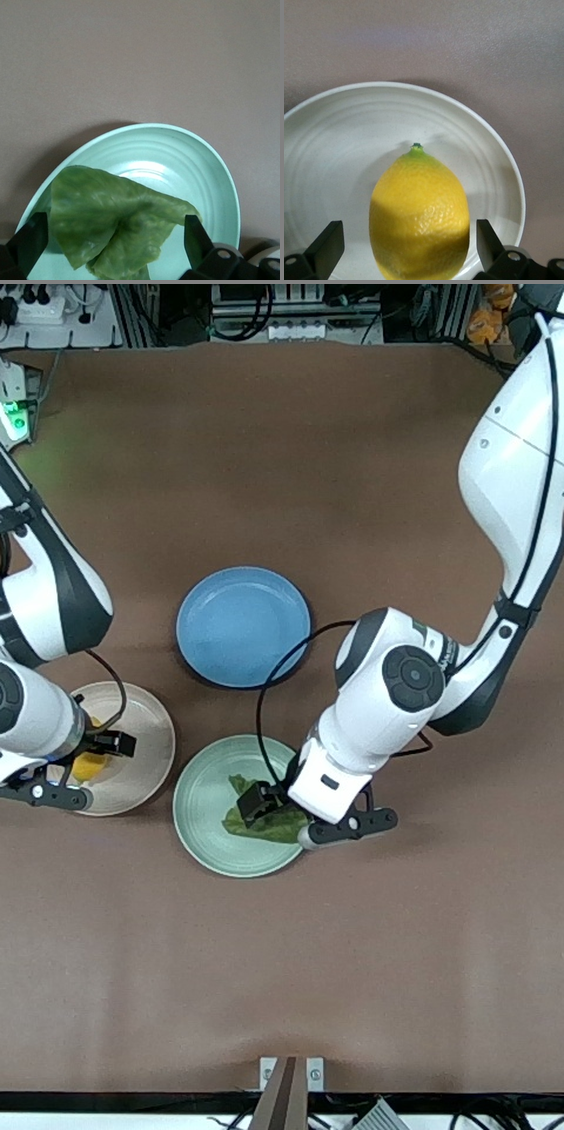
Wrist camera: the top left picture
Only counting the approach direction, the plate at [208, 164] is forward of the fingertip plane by 2 inches.
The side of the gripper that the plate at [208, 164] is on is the right.
